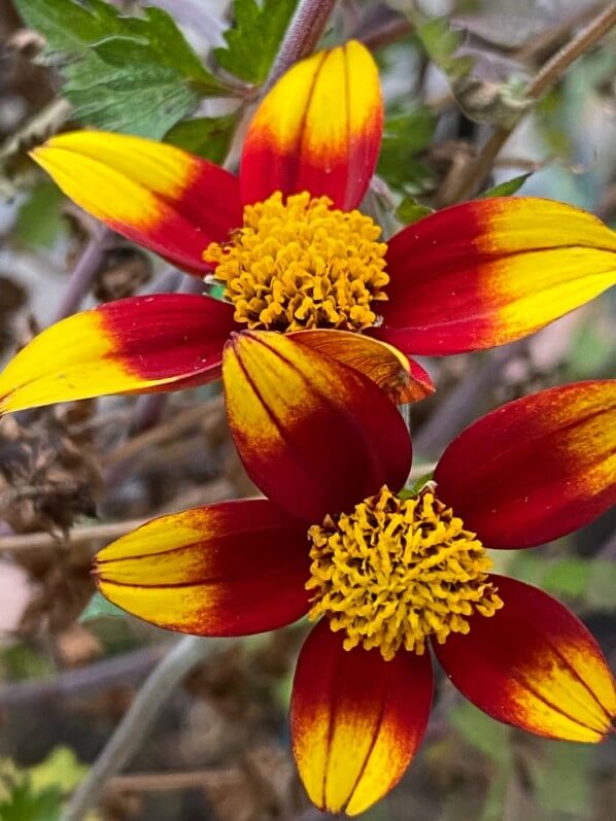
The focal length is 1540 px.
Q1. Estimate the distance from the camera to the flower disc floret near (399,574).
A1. About 99 mm

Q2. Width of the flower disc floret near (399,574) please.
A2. About 12 mm

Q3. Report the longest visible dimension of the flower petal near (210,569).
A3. About 14 mm

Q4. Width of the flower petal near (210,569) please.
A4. About 8 mm

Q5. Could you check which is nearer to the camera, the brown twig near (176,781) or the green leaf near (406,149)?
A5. The green leaf

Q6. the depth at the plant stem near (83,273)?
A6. About 136 mm

